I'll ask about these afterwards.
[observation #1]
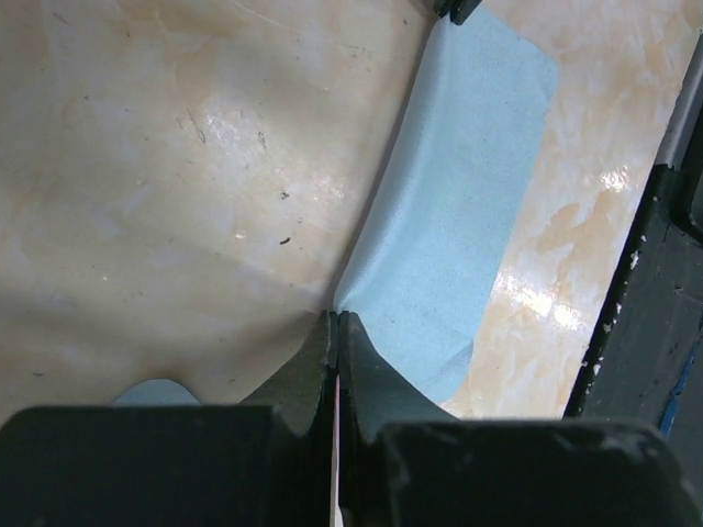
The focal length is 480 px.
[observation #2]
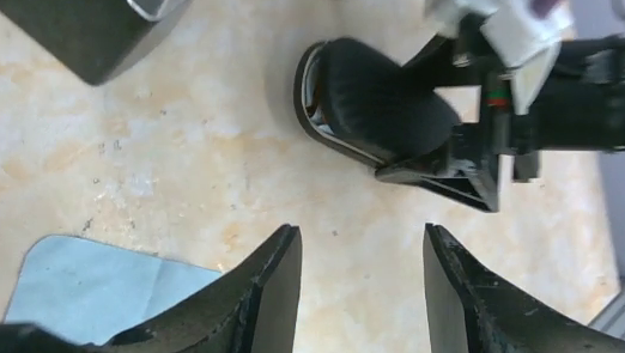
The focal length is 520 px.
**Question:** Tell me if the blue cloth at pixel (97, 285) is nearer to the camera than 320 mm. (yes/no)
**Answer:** yes

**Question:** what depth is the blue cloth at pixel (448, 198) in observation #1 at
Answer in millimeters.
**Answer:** about 172 mm

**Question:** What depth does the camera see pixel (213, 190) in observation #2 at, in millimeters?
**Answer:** about 277 mm

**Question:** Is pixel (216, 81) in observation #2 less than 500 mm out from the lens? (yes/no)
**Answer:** yes

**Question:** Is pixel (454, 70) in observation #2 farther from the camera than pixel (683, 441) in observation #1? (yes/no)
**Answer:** yes

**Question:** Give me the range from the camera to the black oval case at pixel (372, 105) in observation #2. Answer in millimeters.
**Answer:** about 285 mm

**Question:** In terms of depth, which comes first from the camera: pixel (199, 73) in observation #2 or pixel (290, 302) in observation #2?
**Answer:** pixel (290, 302) in observation #2

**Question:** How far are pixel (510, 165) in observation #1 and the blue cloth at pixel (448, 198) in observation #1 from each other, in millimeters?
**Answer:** about 33 mm

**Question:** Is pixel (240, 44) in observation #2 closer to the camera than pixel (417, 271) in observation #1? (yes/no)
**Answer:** no

